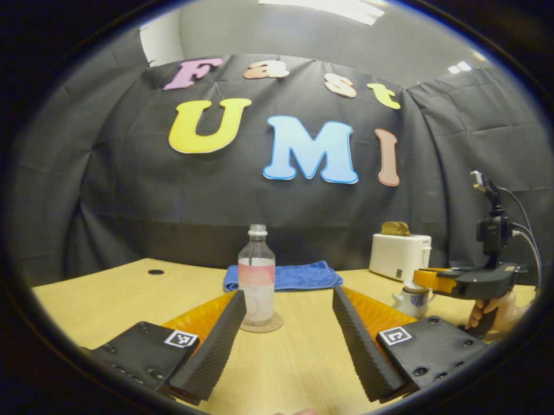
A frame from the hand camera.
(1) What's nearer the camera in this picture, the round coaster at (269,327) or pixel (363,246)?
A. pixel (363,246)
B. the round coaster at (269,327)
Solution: B
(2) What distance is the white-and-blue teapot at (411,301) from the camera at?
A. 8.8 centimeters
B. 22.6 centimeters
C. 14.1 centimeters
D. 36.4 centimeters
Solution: B
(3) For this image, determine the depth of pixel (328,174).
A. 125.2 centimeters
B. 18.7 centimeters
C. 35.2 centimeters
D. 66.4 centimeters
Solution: D
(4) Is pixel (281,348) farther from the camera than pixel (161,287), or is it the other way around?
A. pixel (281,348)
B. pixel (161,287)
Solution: B
